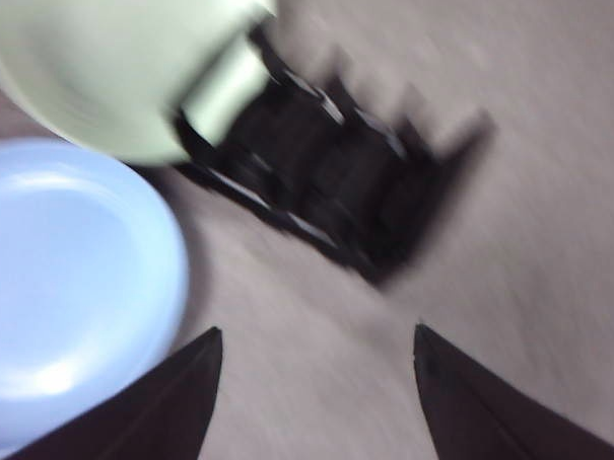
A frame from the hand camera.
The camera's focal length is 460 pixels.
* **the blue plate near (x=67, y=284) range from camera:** 30.8 centimeters.
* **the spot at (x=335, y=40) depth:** 39.7 centimeters.
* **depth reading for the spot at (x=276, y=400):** 30.0 centimeters.
